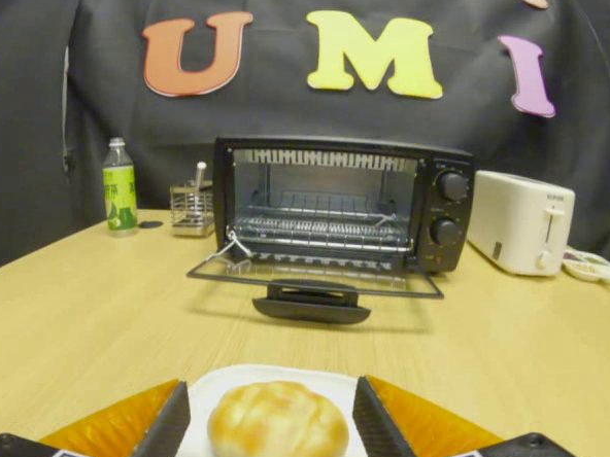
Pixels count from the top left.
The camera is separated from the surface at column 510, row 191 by 448 millimeters.
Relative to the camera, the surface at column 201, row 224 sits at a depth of 572 millimeters.
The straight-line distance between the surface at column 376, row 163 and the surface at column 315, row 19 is 673 millimeters.
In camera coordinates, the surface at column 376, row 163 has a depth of 396 millimeters.
